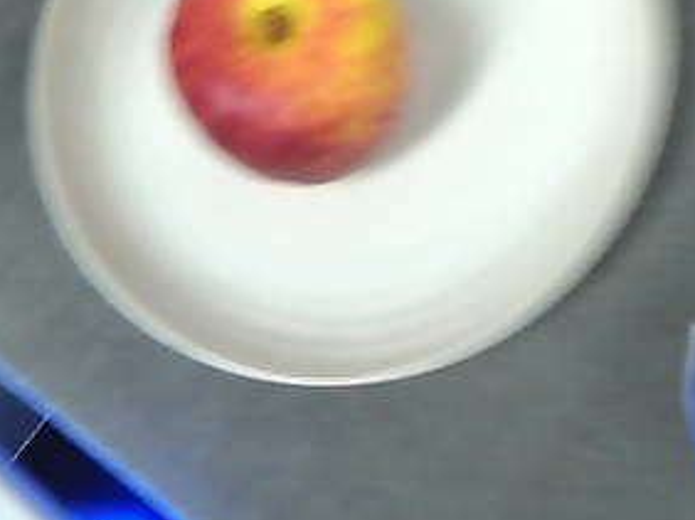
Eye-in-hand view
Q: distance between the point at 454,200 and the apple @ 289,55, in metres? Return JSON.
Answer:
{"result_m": 0.084}
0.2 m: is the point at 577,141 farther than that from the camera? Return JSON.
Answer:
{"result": true}
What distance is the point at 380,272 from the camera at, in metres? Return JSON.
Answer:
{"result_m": 0.351}
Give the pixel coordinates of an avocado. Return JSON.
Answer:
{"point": null}
